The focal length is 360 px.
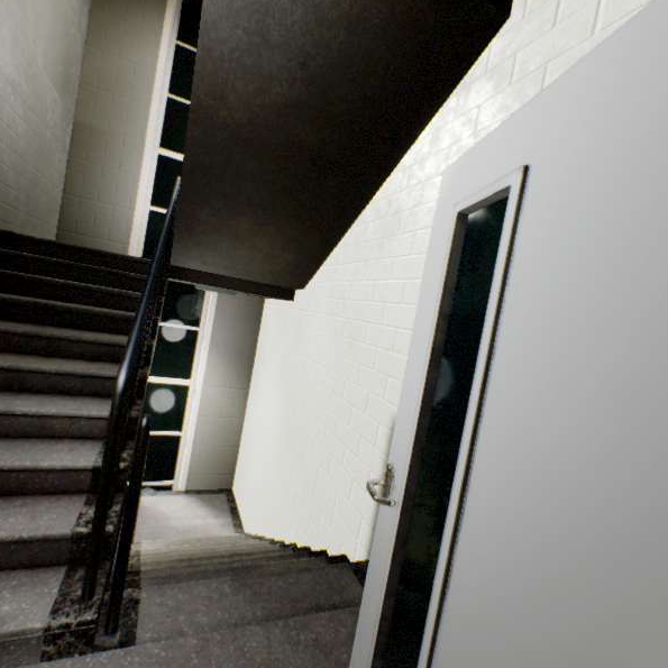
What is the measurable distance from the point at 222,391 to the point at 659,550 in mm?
6022

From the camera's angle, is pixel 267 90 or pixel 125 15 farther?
pixel 125 15

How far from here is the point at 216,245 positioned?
3496 mm

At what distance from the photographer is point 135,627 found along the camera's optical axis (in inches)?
63.1

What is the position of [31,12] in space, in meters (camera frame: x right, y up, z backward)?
(-2.81, 2.99, -3.21)

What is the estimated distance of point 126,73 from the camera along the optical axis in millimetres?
4892

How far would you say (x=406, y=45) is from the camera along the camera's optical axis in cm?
200

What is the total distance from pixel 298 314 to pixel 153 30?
4.64 meters

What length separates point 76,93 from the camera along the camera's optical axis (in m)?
4.67

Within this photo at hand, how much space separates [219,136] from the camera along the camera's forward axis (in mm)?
2440

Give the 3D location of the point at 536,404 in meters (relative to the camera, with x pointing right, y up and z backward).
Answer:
(0.36, -0.13, -0.66)

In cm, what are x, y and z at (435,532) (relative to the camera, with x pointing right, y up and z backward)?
(27, -53, -97)

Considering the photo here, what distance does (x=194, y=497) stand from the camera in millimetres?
5755

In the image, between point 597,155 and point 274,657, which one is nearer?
point 597,155

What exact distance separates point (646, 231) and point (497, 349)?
0.34 meters

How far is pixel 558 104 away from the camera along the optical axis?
0.73 metres

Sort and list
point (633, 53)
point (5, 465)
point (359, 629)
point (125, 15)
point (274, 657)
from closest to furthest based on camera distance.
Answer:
point (633, 53) → point (359, 629) → point (274, 657) → point (5, 465) → point (125, 15)

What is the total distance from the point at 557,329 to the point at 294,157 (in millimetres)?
2478

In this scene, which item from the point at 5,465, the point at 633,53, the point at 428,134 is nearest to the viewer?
the point at 633,53

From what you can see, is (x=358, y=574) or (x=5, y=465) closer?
(x=5, y=465)

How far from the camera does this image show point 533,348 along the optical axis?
0.69 metres

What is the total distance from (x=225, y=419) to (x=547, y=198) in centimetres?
604

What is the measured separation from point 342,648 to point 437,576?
1.24 m
